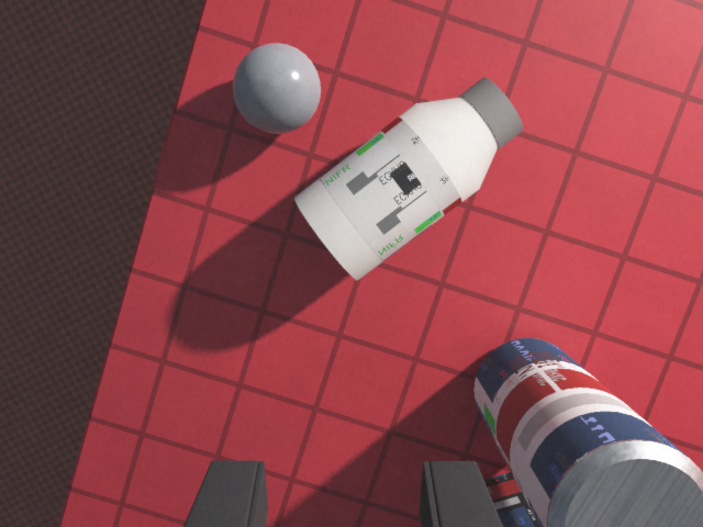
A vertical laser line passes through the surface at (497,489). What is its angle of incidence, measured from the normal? about 90°
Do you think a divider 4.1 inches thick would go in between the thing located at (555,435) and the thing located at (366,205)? no
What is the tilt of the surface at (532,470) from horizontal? about 90°
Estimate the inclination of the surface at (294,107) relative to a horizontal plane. about 43°
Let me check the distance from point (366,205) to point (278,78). about 2.6 inches
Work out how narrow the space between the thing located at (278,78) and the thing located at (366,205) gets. about 0.9 inches
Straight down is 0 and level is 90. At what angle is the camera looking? about 8°
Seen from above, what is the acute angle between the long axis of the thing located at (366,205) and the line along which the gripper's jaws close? about 38°
